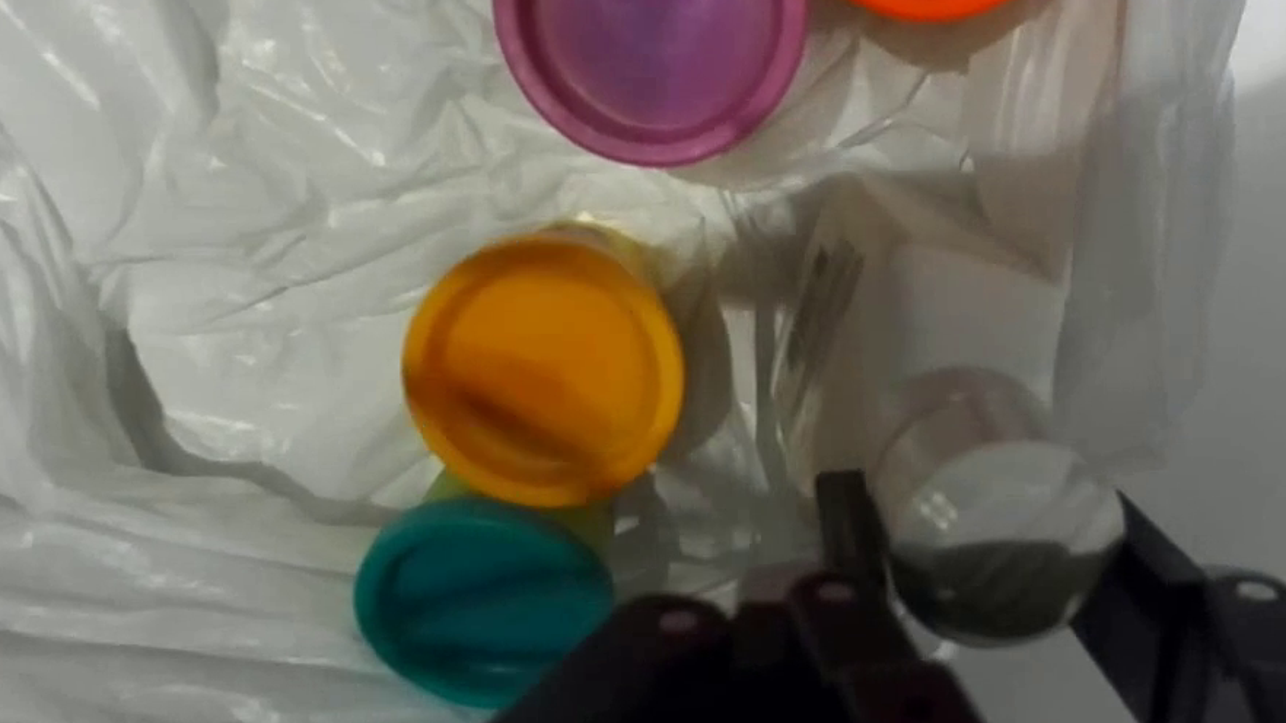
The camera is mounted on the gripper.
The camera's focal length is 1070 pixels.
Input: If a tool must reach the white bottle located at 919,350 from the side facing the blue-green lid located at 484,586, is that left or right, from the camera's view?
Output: left
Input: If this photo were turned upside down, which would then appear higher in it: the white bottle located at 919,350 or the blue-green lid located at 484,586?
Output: the blue-green lid
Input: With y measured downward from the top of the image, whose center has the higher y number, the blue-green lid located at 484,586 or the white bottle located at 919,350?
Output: the blue-green lid
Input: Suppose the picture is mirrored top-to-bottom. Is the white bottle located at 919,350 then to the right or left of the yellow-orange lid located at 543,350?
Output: right
